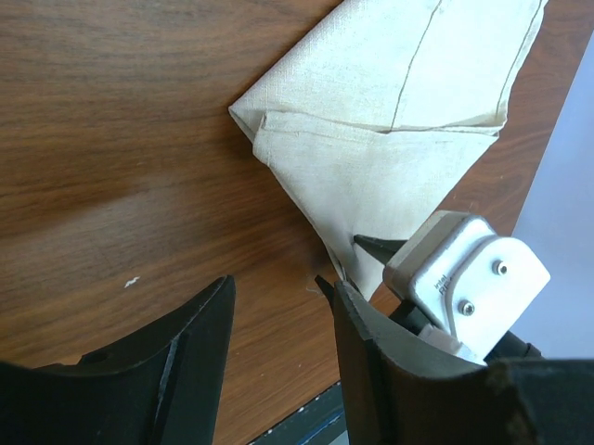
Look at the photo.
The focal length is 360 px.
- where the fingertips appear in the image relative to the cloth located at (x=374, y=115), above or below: Below.
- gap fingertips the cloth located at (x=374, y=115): 17 centimetres.
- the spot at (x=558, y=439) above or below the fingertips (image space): Below.
